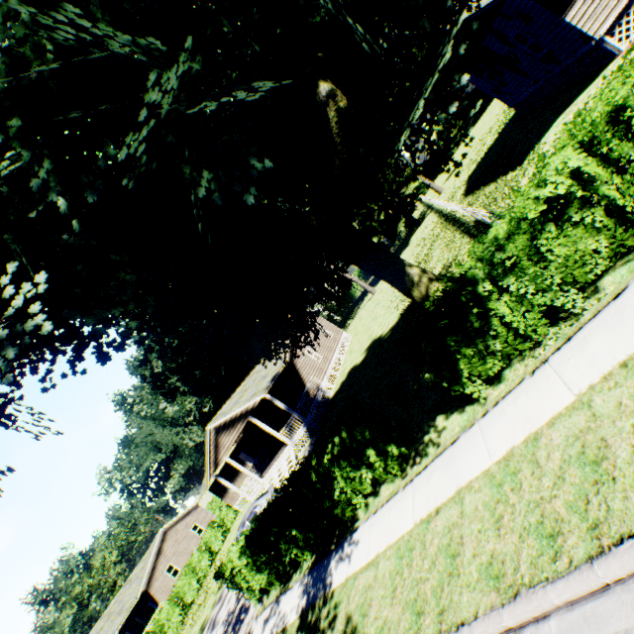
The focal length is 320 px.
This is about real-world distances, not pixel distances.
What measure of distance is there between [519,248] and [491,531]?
475 cm

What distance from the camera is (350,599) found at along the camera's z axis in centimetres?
698

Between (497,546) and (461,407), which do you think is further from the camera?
(461,407)

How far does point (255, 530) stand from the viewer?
35.5ft

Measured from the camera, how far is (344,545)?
8.69 meters

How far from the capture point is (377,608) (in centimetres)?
602

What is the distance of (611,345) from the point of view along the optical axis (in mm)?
4727

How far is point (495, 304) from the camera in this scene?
617cm

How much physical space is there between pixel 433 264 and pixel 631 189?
13.8 m

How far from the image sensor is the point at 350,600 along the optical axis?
6.96m

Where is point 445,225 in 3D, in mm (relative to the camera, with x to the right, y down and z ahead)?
(9169, -6549, 22656)

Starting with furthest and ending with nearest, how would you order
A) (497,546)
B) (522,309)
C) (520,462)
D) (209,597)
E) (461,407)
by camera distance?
(209,597) > (461,407) > (522,309) > (520,462) > (497,546)

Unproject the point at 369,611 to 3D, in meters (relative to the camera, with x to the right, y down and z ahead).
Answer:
(1.02, 5.76, 6.20)

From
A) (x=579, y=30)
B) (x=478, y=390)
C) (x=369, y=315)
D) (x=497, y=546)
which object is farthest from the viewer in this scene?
(x=369, y=315)

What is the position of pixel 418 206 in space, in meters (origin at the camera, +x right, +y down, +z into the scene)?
(17.75, -19.31, 55.41)

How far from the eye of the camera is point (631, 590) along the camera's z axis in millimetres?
3098

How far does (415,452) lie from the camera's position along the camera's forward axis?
27.2 ft

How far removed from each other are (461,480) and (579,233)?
4.87 metres

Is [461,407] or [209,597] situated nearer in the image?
[461,407]

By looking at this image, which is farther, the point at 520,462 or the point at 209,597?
the point at 209,597

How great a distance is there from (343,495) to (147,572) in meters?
40.2

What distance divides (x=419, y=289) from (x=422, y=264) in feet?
50.1

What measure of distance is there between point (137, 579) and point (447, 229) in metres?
49.2
